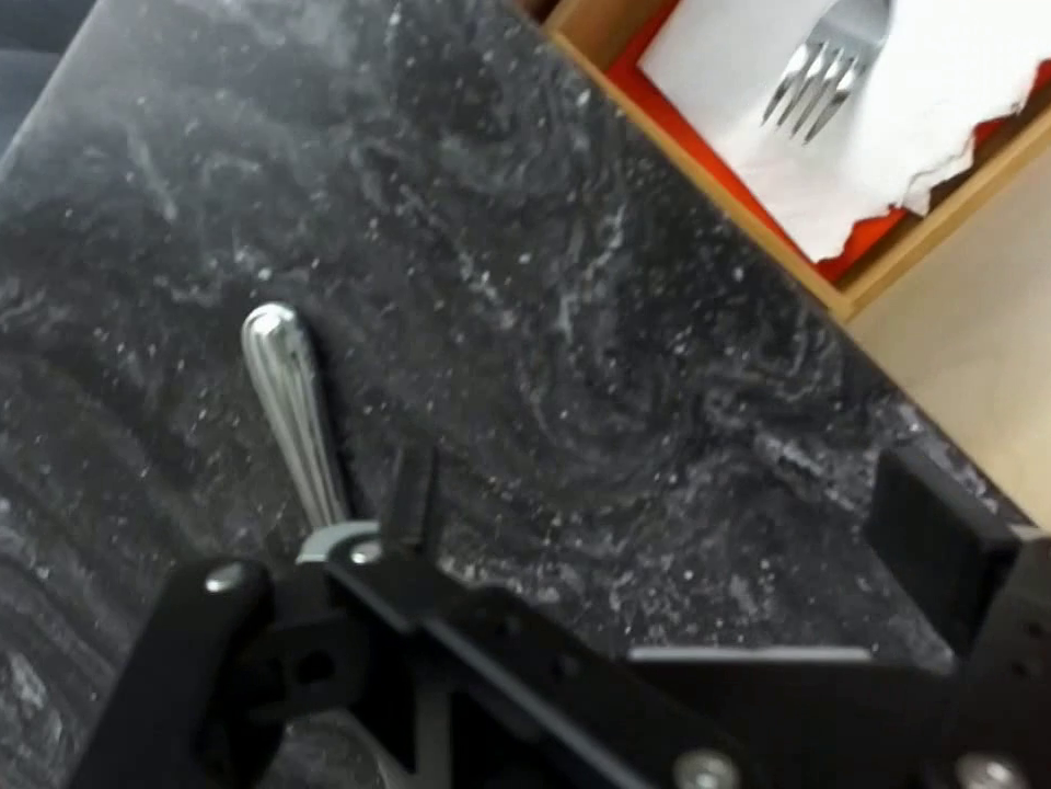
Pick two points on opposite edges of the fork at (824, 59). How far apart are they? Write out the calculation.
Physical span ≈ 2.7 cm
Opposite edges: (800, 46), (863, 82)
Apparent span = √((863 − 800)² + (82 − 46)²) = 73 px
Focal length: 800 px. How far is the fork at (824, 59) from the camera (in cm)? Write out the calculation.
Distance = focal length × physical span / apparent span = 800 × 2.7 / 73 = 29.6 cm
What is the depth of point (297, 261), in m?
0.235
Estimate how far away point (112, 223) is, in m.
0.253
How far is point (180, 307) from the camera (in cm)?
25.0
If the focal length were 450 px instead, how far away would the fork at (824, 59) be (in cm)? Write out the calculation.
Distance = focal length × physical span / apparent span = 450 × 2.7 / 73 = 16.6 cm
